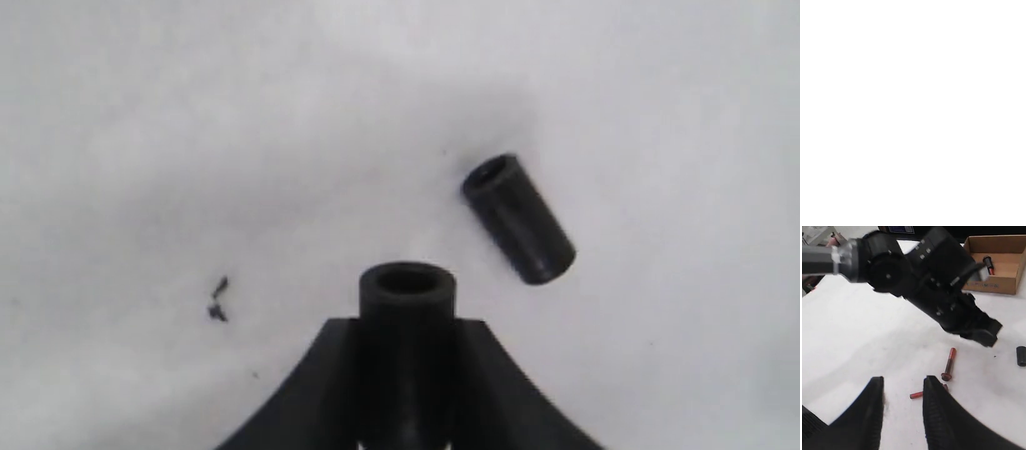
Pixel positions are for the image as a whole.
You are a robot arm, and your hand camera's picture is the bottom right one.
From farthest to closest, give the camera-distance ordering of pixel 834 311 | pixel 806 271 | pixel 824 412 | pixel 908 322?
1. pixel 834 311
2. pixel 908 322
3. pixel 824 412
4. pixel 806 271

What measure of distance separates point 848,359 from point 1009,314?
1.224 ft

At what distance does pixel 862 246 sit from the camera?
280 mm

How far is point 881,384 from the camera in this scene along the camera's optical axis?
0.363 feet

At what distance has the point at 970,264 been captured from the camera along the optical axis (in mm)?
318

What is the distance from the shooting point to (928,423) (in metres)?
0.109

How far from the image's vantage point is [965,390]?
1.395 ft

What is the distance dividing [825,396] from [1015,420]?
1.237 ft

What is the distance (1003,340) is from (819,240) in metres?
2.059

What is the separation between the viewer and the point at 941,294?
0.332 m

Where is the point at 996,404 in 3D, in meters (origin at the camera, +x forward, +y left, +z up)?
(0.397, -0.137, -0.111)

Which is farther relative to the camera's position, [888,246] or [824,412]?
[824,412]

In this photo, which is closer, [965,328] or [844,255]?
[844,255]

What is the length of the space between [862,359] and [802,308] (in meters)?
0.336

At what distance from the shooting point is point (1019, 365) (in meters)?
0.419

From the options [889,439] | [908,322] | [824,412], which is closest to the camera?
[889,439]

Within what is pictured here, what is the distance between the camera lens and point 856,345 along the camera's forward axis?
563mm

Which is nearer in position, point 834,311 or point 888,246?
point 888,246

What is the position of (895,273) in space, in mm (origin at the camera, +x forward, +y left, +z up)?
(295, 24, 84)

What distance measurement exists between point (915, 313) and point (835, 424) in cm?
49.9

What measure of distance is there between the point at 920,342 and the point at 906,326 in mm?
65

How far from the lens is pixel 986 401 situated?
40.5 centimetres

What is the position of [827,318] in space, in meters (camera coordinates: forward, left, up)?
(0.653, 0.251, 0.055)
